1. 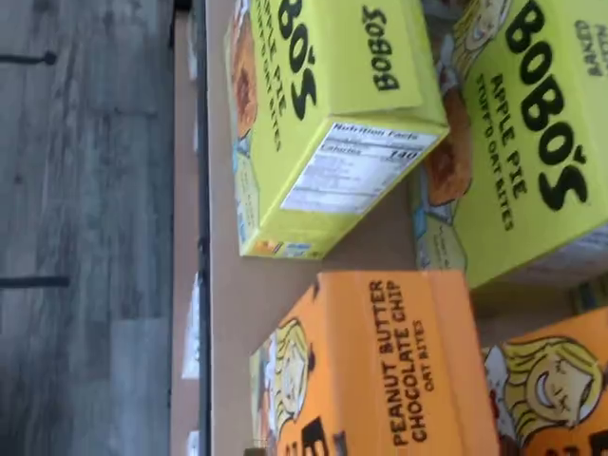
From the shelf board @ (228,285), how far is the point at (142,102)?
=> Looks like 944 millimeters.
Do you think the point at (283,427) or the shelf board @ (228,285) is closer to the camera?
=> That's the point at (283,427).
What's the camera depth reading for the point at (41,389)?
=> That's 920 millimeters.
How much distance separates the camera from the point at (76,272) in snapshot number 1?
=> Somewhere near 1001 millimeters.
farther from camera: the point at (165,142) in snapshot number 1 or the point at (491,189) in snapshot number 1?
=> The farther one is the point at (165,142) in snapshot number 1.
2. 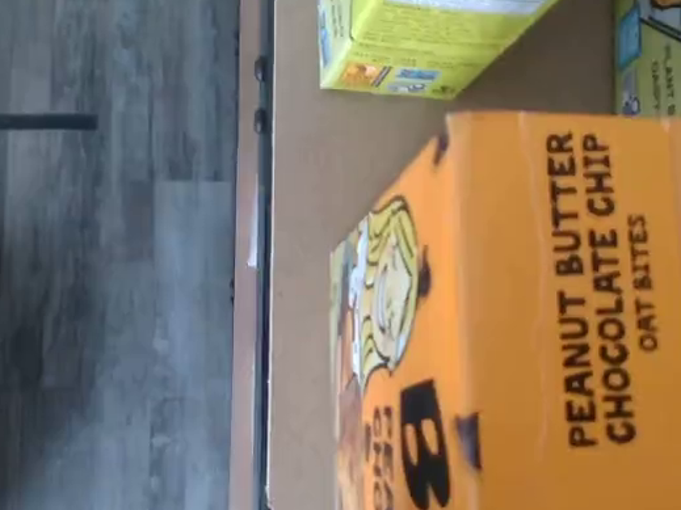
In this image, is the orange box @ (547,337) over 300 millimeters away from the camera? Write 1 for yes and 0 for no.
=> 0
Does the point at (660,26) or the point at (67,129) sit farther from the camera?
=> I think the point at (67,129).
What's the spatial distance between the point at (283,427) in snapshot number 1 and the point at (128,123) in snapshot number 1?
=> I get 1028 millimeters.
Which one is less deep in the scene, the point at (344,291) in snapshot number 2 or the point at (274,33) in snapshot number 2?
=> The point at (344,291) in snapshot number 2.
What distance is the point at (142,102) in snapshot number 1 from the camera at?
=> The depth is 1159 millimeters.
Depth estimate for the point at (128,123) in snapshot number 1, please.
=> The camera is 1133 millimeters from the point at (128,123) in snapshot number 1.
